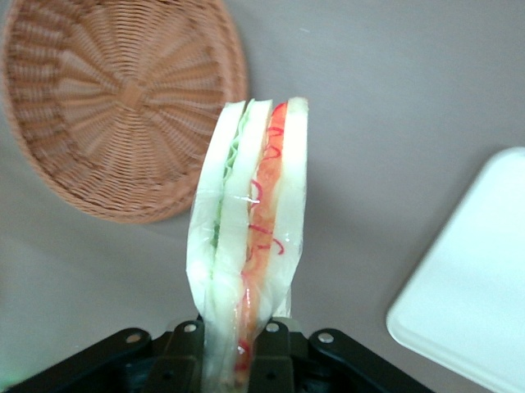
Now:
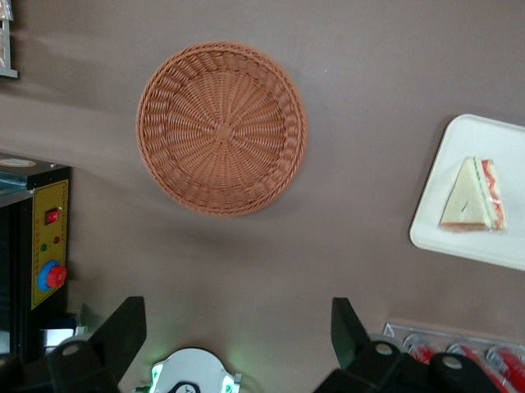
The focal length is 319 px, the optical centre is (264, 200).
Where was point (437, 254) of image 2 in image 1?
[425, 359]
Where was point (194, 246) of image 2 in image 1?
[78, 249]
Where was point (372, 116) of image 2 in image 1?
[365, 119]
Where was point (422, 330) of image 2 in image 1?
out of view
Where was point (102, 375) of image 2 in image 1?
on the gripper
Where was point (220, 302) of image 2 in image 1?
[101, 333]
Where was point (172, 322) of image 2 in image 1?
[38, 340]
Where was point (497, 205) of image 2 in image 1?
out of view
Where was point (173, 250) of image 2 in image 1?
[51, 247]
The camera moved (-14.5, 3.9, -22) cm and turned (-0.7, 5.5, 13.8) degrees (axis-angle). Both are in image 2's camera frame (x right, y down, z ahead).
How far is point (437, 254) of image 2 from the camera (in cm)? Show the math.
In image 1: (425, 359)
Lens distortion: small
Corrected for the turn = (425, 359) rotated by (0.7, -5.5, -13.8) degrees = (418, 310)
Parallax in y = 310 - 254 = 56 px
Pixels from centre = 310 - 200 = 110 px
Depth = (focal length * move down - pixels from centre * move ahead) / parallax = (319 * 3.9 - 110 * (-22)) / 56 = (1244.1 - (-2420)) / 56 = 3664.1 / 56 = 65.4 cm
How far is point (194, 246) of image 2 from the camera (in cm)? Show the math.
In image 1: (78, 249)
Lens distortion: small
Corrected for the turn = (78, 249) rotated by (0.7, -5.5, -13.8) degrees = (53, 297)
Parallax in x = 53 - 194 = -141 px
Pixels from centre = 53 - 264 = -211 px
Depth = (focal length * move right - pixels from centre * move ahead) / parallax = (319 * (-14.5) - (-211) * (-22)) / (-141) = (-4625.5 - 4642) / (-141) = -9267.5 / (-141) = 65.7 cm
